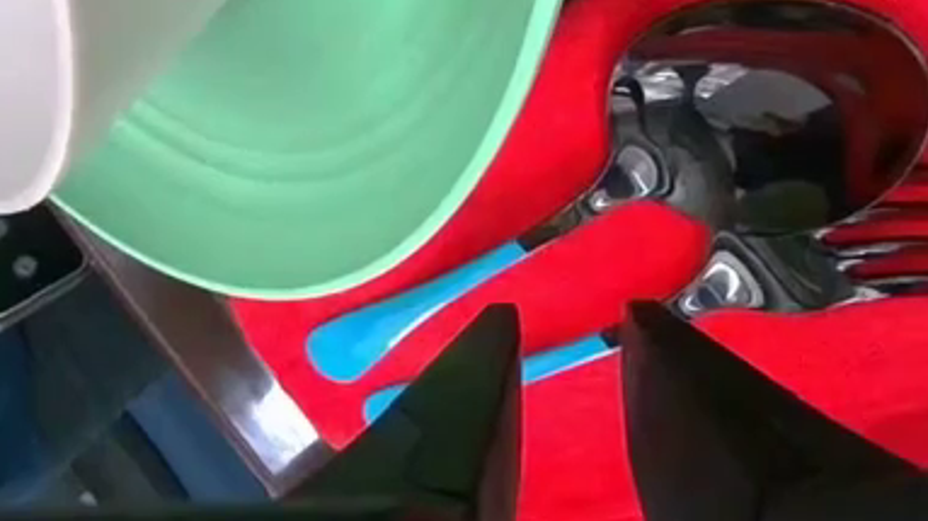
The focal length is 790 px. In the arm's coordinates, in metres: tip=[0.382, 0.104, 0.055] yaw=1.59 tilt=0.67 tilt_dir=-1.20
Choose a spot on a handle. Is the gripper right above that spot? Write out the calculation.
Handle: at (350, 340)
Where the gripper would land: (715, 192)
Gap right in the picture ≈ -0.098 m
Gap up in the picture ≈ -0.086 m
Picture right, in the arm's axes = (cos(yaw), sin(yaw)) = (cos(1.59), sin(1.59)) = (-0.019, 1.000)
Picture up, in the arm's axes = (-sin(yaw), cos(yaw)) = (-1.000, -0.019)
Move = gap right * picture right + gap up * picture up = -0.098 * (-0.019, 1.000) + (-0.086) * (-1.000, -0.019) = (0.088, -0.096) m
Target = tip + move = (0.382, 0.104) + (0.088, -0.096) = (0.470, 0.008) m
Distance to move = sqrt(0.088^2 + (-0.096)^2) = 0.130 m
Lined up (within 0.02 m)? 0.130 >= 0.02, so no
